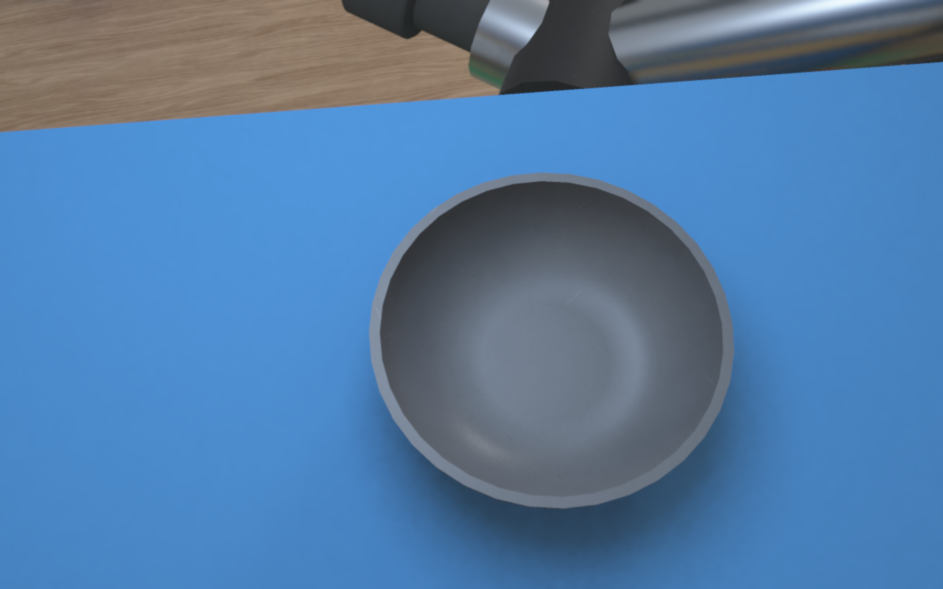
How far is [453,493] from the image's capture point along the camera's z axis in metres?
0.299

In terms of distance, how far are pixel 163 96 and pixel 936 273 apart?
1.693 m

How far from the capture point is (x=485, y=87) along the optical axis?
1.847 meters

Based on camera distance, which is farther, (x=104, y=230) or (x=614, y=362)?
(x=104, y=230)

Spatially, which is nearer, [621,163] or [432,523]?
[432,523]

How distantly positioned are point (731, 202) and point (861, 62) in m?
0.337

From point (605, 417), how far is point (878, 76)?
0.535 feet

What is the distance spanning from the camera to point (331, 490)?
30.0 cm

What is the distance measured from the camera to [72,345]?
1.046 feet

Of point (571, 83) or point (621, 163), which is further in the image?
point (571, 83)

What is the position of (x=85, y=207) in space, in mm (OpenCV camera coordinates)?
(-126, -28, 339)

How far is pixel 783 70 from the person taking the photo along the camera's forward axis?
63.9 centimetres

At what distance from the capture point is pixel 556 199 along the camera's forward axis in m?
0.316

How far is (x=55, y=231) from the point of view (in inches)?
13.22

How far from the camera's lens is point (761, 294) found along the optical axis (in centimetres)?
32.7

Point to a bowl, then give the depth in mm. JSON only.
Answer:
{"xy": [551, 340], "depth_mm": 316}

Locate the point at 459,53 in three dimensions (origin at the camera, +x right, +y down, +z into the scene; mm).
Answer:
(-22, -437, 1880)

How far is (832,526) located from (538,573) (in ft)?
0.279
